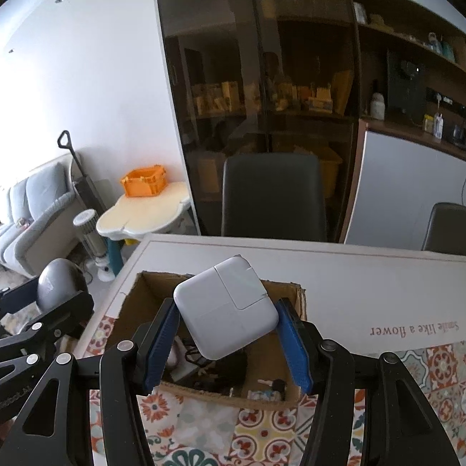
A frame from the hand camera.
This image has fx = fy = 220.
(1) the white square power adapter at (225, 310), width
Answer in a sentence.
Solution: The span of the white square power adapter at (225, 310) from edge to edge is 4.2 centimetres.
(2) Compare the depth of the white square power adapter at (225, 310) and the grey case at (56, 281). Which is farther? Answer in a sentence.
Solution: Comparing the white square power adapter at (225, 310) with the grey case at (56, 281), the object at greater depth is the grey case.
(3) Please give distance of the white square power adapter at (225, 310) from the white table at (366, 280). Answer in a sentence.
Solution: The distance from the white square power adapter at (225, 310) to the white table at (366, 280) is 45.3 centimetres.
